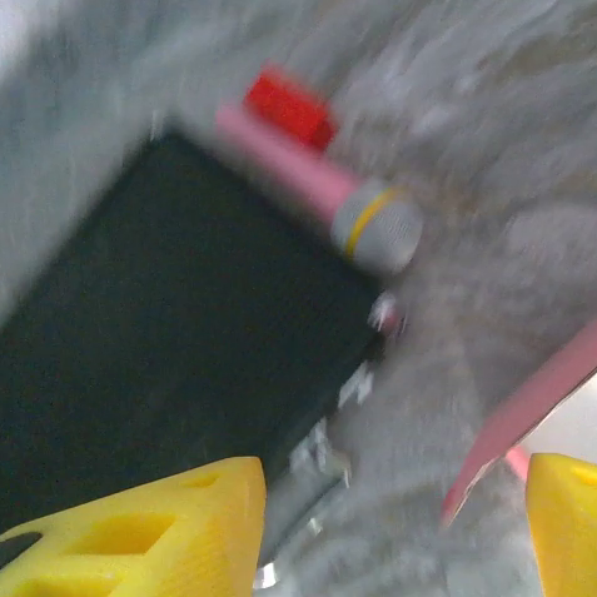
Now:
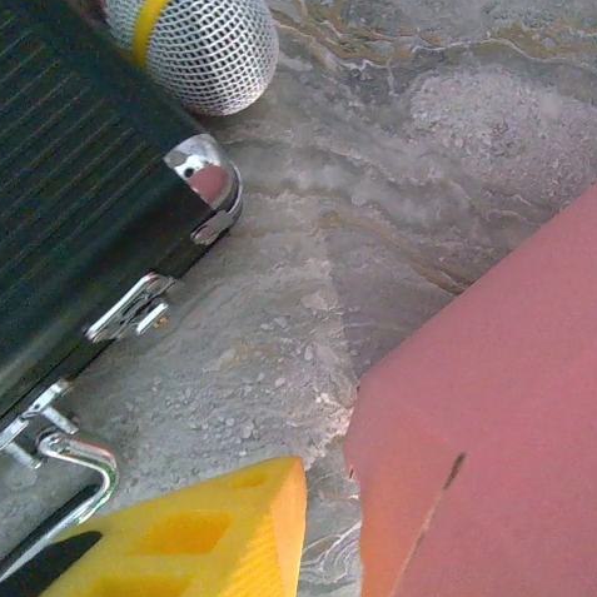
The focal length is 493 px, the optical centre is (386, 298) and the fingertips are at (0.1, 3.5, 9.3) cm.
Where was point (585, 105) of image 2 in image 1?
out of view
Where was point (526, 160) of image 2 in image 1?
[593, 262]
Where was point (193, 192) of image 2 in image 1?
[380, 334]
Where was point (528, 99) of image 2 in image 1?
[591, 220]
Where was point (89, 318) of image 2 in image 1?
[338, 393]
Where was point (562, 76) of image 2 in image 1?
out of view
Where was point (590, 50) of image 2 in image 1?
out of view
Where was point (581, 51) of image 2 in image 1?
out of view
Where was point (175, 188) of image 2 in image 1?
[373, 330]
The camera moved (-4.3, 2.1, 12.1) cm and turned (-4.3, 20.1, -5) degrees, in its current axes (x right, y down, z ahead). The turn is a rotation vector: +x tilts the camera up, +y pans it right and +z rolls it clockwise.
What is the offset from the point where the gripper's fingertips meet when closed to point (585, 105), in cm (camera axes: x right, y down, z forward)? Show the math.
Same point in image 1: out of view, so can't triangulate
Depth by eye ≈ 22.4 cm
Right of the camera = (x − centre x) × depth ÷ focal length = (585 − 386) × 22.4 ÷ 493 = 9.0 cm
Down from the camera = (y − centre y) × depth ÷ focal length = (105 − 298) × 22.4 ÷ 493 = -8.8 cm
From the fingertips = (right, down, depth) − fingertips = (9.0, -8.8, 22.4) − (0.1, 3.5, 9.3) = (8.9, -12.3, 13.1) cm
Between the fingers? no
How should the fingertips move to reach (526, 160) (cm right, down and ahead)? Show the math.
Same point in image 1: (593, 262)
Lens distortion: small
Without the rotation = (593, 262) rotated by (4.3, -20.1, 5) degrees = (414, 238)
Parallax in x = 414 − 526 = -112 px
Pixels from centre = 414 − 386 = 28 px
Depth = (focal length × move right − pixels from centre × move ahead) ÷ parallax = (493 × (-4.3) − 28 × 12.1) ÷ (-112) = (-2119.9 − 338.8) ÷ (-112) = -2458.7 ÷ (-112) = 22.0 cm
Right of the camera = (x − centre x) × depth ÷ focal length = (526 − 386) × 22.0 ÷ 493 = 6.2 cm
Down from the camera = (y − centre y) × depth ÷ focal length = (160 − 298) × 22.0 ÷ 493 = -6.2 cm
From the fingertips = (right, down, depth) − fingertips = (6.2, -6.2, 22.0) − (0.1, 3.5, 9.3) = (6.1, -9.7, 12.7) cm
Between the fingers? no
